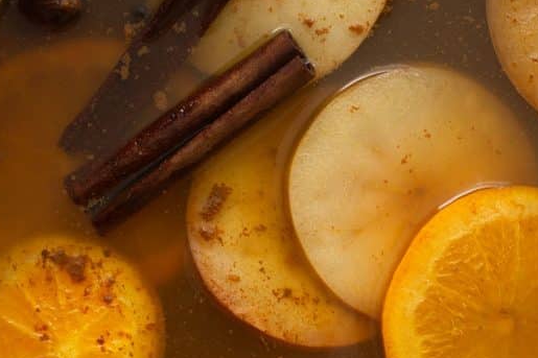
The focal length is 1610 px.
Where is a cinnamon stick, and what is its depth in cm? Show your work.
Location: (183, 120)
Edges: (71, 197), (295, 42)
Apparent size = √((295 − 71)² + (197 − 42)²) = 272 px
Actual size ≈ 7.3 cm
Depth = focal length × actual size ÷ apparent size = 1610 × 7.3 ÷ 272 = 43.2 cm
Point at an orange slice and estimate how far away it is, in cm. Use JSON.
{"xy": [494, 315], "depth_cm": 43.4}
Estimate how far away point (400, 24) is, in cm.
43.9
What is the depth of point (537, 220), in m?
0.433
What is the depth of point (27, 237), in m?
0.437
